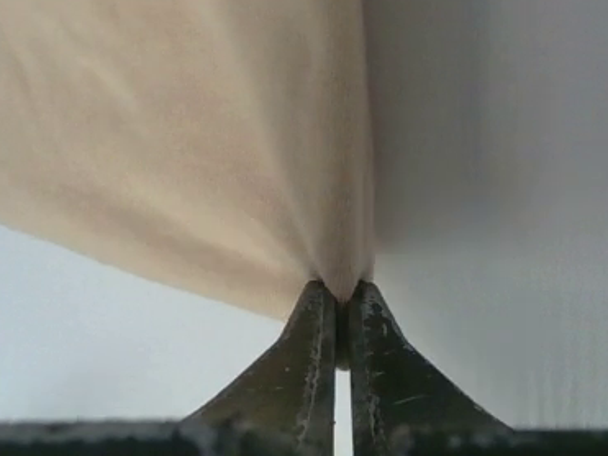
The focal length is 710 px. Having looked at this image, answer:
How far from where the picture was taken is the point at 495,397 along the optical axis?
0.500 ft

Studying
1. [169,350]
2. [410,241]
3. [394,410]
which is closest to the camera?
[394,410]

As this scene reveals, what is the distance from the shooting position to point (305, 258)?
0.16m

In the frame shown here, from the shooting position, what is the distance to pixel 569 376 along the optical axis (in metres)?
0.14

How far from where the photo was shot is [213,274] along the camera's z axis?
7.33 inches

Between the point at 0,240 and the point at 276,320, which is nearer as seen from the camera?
the point at 276,320

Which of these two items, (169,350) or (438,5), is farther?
(169,350)

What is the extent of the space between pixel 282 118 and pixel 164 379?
122 mm

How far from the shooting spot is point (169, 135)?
17.0 cm

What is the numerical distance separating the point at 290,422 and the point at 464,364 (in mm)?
85

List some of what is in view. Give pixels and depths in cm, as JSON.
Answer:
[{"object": "shirt", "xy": [74, 31], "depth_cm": 17.4}]

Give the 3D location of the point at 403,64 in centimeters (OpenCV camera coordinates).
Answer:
(1.9, -3.1, 13.1)

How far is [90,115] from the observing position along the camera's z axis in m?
0.18

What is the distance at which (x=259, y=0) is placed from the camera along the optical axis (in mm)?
139

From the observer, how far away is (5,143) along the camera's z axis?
0.705 feet

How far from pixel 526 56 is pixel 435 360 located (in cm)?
7.3

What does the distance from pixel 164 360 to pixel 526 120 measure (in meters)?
0.15

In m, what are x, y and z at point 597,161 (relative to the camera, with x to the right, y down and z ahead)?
(0.050, -0.011, 0.116)
